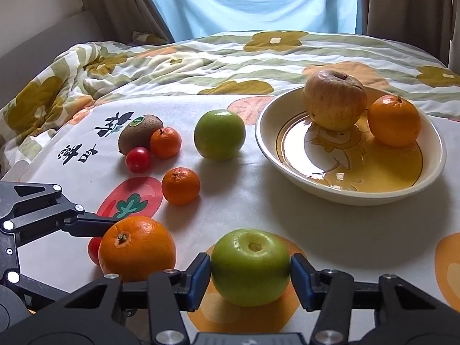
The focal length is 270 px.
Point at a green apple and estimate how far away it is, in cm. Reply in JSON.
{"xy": [250, 265], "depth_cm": 13.0}
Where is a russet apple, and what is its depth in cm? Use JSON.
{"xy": [335, 95], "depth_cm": 24.6}
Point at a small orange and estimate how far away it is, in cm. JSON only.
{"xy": [394, 120], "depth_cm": 23.3}
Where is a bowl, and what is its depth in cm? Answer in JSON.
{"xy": [437, 164], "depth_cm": 20.3}
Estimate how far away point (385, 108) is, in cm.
24.0
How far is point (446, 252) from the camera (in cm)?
17.9
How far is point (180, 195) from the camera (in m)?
0.241
